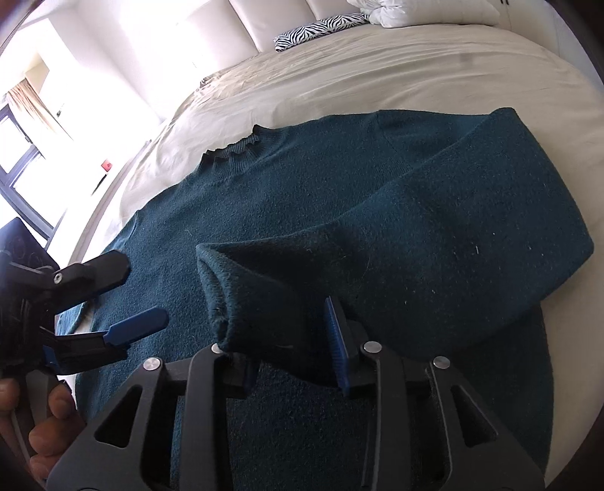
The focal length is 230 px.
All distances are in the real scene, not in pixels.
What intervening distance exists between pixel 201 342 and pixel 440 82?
1.308 ft

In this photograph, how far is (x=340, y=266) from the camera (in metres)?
0.133

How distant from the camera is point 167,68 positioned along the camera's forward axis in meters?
1.340

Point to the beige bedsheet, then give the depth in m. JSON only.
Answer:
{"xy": [377, 76], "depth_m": 0.286}

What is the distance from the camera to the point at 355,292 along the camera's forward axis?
12.3 centimetres

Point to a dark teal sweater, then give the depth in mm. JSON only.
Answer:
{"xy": [283, 196], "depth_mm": 189}

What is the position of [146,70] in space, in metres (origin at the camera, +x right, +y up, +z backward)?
(-1.334, 1.551, -1.318)

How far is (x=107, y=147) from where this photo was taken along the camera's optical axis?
1600mm

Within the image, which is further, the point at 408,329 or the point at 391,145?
the point at 391,145

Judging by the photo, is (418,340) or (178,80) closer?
(418,340)

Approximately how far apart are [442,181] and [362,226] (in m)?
0.068

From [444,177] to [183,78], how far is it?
2.175 m

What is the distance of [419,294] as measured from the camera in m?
0.109

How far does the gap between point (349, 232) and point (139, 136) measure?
7.427 ft

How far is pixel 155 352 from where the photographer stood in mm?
139

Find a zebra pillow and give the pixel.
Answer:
(321, 30)

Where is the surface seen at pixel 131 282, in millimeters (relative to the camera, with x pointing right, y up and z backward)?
(-175, -41, -202)

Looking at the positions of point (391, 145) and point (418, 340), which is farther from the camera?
point (391, 145)

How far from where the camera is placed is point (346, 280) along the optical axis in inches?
5.02

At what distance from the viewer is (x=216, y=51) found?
115.4cm
